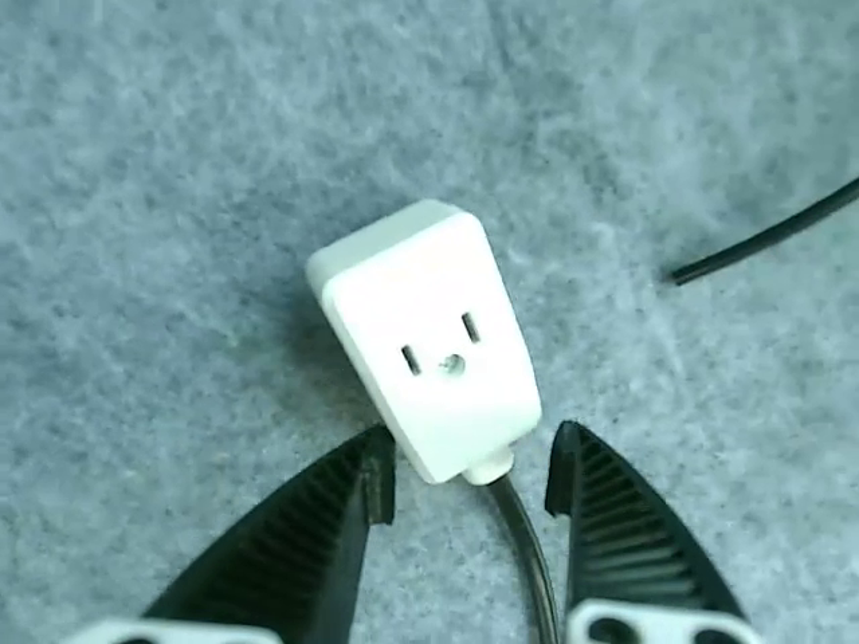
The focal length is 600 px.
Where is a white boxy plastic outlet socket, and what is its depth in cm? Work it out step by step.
Location: (426, 329)
Edges: (365, 386), (512, 312)
Size in the image = √((512 - 365)² + (386 - 312)²) = 165 px
Physical size ≈ 2.9 cm
Depth = focal length · physical size / size in the image = 600 · 2.9 / 165 = 10.5 cm
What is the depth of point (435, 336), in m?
0.10
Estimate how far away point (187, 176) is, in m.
0.12
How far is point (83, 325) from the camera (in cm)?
12.2
